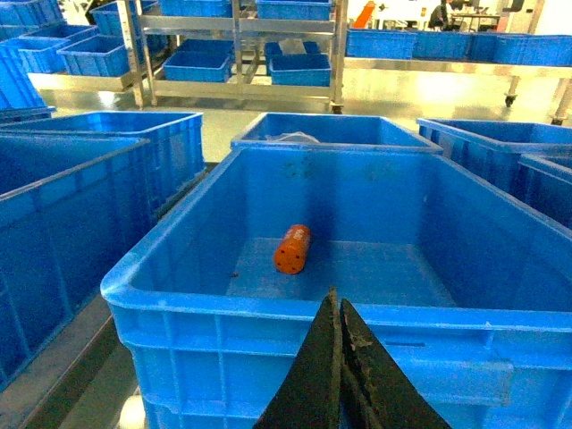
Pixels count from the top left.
To pick up the orange cylindrical cap, how wide is it across?
about 0.041 metres
How far off is the orange cylindrical cap from whoever took this picture?
about 0.499 metres
